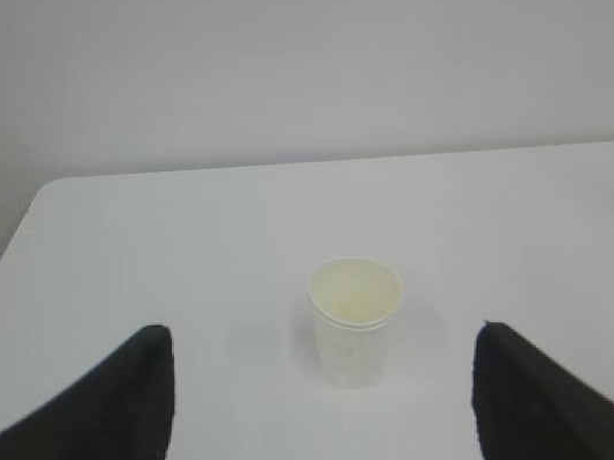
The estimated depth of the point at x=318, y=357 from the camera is 19.3 inches.
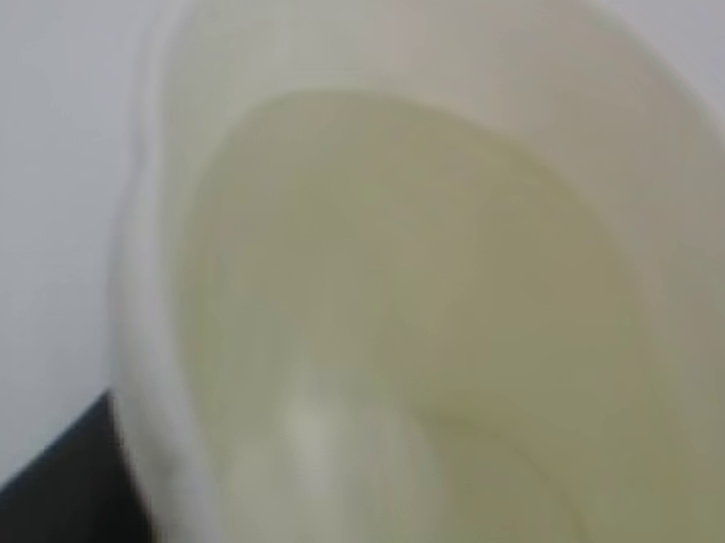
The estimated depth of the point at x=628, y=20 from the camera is 11.3 inches.
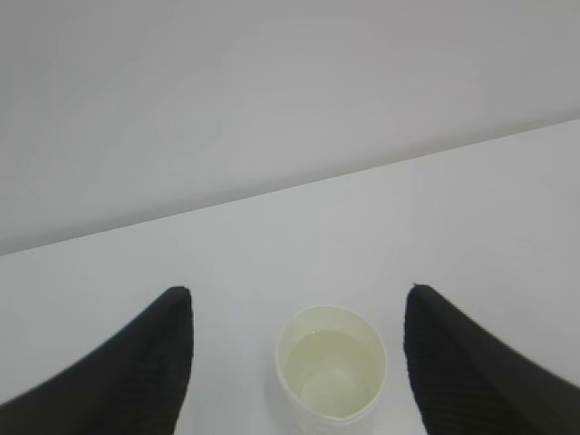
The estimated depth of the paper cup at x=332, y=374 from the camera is 13.2 inches.
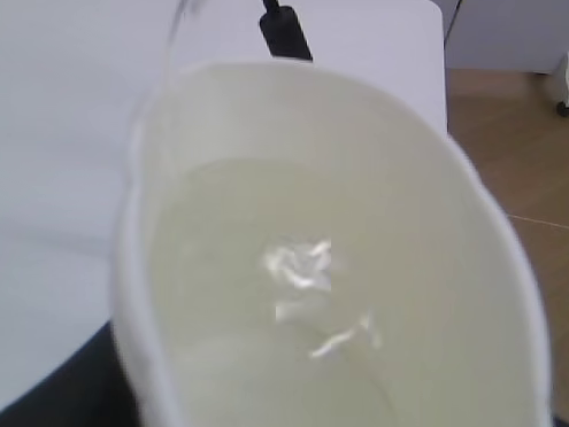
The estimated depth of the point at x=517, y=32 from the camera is 71.5 inches.
